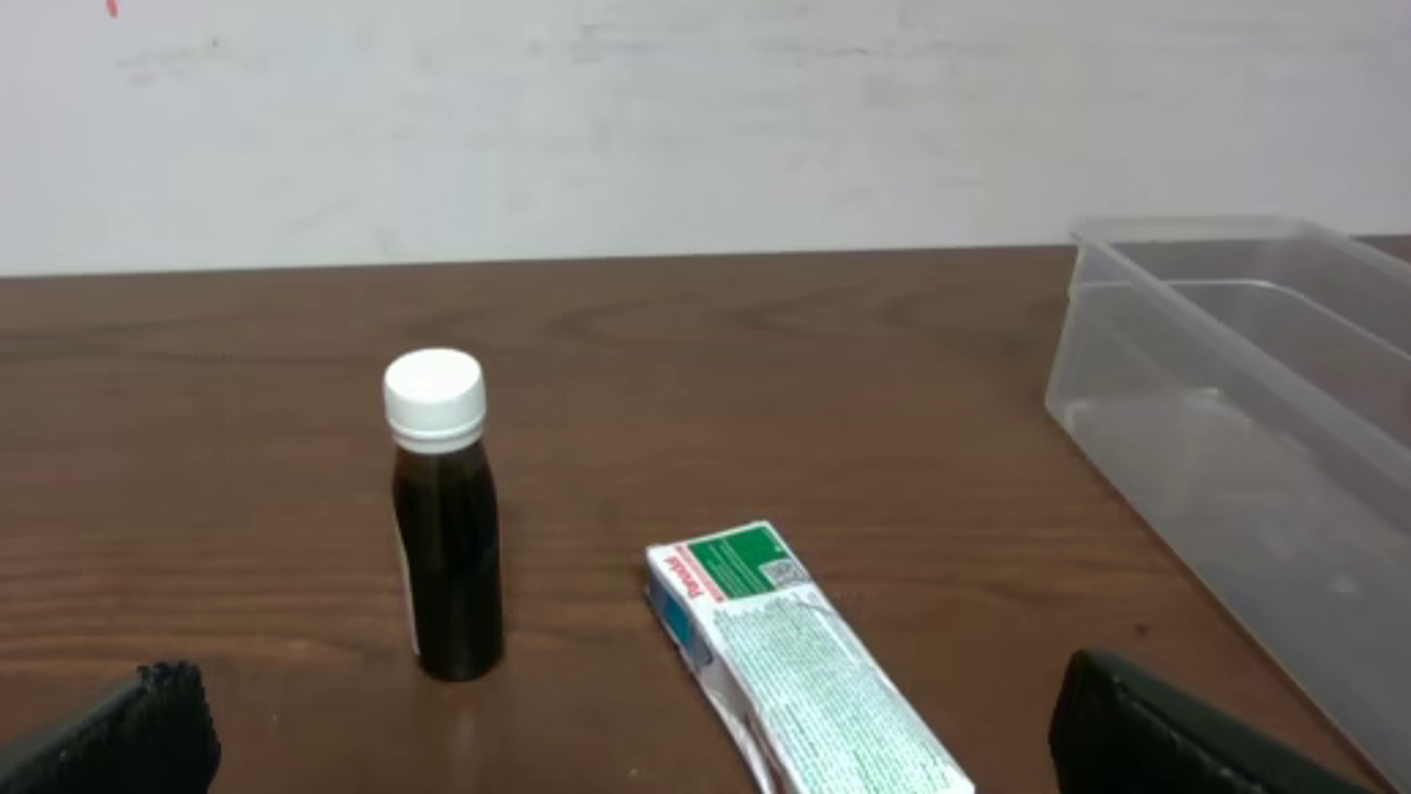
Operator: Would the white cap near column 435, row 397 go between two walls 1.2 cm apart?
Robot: No
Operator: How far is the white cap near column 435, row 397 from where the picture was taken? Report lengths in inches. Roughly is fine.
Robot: 10
